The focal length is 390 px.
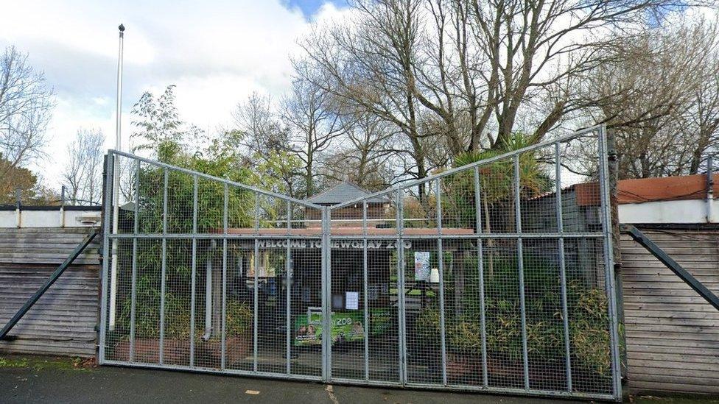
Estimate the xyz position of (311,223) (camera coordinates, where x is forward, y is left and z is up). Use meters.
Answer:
(6.13, 0.75, -0.34)

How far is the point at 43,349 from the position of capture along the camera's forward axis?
6.99m

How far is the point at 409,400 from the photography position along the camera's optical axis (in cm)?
517

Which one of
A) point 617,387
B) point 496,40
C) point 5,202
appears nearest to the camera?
point 617,387

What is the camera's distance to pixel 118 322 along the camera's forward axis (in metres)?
6.51

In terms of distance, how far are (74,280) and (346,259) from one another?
5164 millimetres

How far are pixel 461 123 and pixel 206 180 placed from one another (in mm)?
9400

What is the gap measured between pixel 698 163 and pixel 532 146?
11.6 metres

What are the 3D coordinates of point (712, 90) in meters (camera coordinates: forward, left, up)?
(12.86, -11.63, 3.66)

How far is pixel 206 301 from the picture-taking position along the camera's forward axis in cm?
618

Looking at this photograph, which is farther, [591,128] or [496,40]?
[496,40]

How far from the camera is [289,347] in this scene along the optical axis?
577cm

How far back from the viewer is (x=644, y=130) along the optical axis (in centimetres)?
1331

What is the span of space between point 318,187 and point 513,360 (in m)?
17.9

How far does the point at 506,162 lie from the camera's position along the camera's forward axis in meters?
5.54

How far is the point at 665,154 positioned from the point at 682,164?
23.1 inches

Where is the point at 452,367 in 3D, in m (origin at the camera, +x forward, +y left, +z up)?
(5.43, -1.30, -2.30)

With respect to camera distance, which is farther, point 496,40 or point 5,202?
point 5,202

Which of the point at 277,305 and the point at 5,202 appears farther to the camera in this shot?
the point at 5,202

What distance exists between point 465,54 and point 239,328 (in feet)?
35.4

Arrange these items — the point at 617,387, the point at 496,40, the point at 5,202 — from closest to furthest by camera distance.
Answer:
1. the point at 617,387
2. the point at 496,40
3. the point at 5,202

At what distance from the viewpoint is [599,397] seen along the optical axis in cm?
496

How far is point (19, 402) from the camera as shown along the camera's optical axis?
16.5 ft
